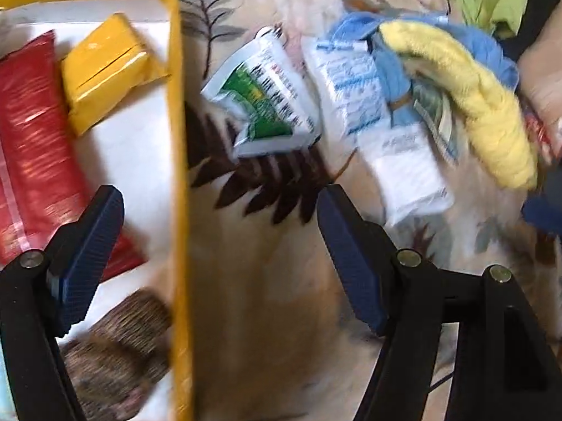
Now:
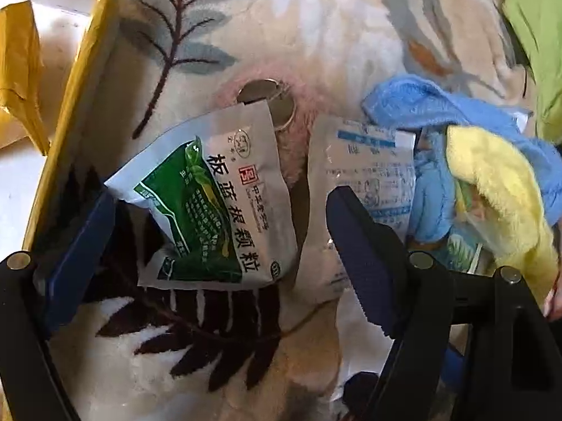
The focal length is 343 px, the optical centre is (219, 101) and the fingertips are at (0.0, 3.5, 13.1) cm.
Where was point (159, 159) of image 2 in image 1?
[226, 76]
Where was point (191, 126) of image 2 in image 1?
[236, 55]
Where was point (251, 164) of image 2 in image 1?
[276, 62]
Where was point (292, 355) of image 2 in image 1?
[347, 192]
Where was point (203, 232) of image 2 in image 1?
[262, 110]
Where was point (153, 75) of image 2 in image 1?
[203, 46]
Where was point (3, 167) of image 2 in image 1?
[125, 114]
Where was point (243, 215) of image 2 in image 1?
[281, 94]
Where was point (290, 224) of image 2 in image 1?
[309, 96]
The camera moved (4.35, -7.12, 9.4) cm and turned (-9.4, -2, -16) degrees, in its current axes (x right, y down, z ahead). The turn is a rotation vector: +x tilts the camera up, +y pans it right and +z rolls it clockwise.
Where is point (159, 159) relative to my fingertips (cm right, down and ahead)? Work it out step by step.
Same point in image 1: (226, 76)
Lens distortion: small
Without the rotation = (226, 76) rotated by (9.4, 2, 16) degrees = (253, 24)
Parallax in y = 24 - 159 = -135 px
Pixels from centre = 24 - 101 = -77 px
Depth = (focal length * move down - pixels from centre * move ahead) / parallax = (343 * (-7.12) - (-77) * 9.4) / (-135) = (-2442.16 - (-723.8)) / (-135) = -1718.36 / (-135) = 12.7 cm
Right of the camera = (x - centre x) * depth / focal length = (159 - 219) * 12.7 / 343 = -2.2 cm
Down from the camera = (y - centre y) * depth / focal length = (159 - 101) * 12.7 / 343 = 2.1 cm
From the fingertips = (right, down, depth) - fingertips = (-2.2, 2.1, 12.7) - (0.0, 3.5, 13.1) = (-2.2, -1.4, -0.4) cm
Would closing now pinch that exact spot? maybe
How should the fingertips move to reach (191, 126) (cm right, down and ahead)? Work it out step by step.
Same point in image 1: (236, 55)
Lens distortion: small
Without the rotation = (236, 55) rotated by (9.4, 2, 16) degrees = (269, 5)
Parallax in y = 5 - 126 = -121 px
Pixels from centre = 5 - 101 = -96 px
Depth = (focal length * move down - pixels from centre * move ahead) / parallax = (343 * (-7.12) - (-96) * 9.4) / (-121) = (-2442.16 - (-902.4)) / (-121) = -1539.76 / (-121) = 12.7 cm
Right of the camera = (x - centre x) * depth / focal length = (191 - 219) * 12.7 / 343 = -1.0 cm
Down from the camera = (y - centre y) * depth / focal length = (126 - 101) * 12.7 / 343 = 0.9 cm
From the fingertips = (right, down, depth) - fingertips = (-1.0, 0.9, 12.7) - (0.0, 3.5, 13.1) = (-1.0, -2.6, -0.4) cm
Would closing now pinch that exact spot? no
